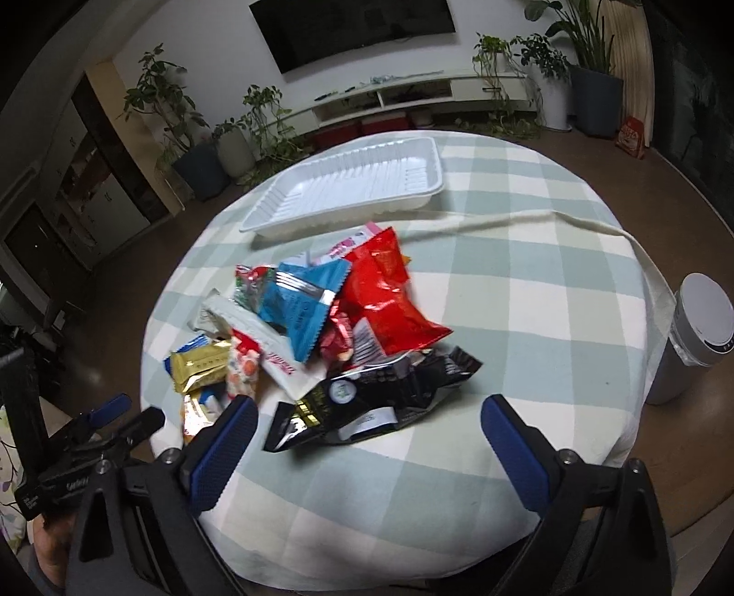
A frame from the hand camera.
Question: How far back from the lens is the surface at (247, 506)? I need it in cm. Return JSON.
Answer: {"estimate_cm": 16.1}

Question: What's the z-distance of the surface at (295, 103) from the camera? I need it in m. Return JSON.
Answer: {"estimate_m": 1.718}

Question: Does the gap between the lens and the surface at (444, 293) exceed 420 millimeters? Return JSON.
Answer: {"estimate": false}

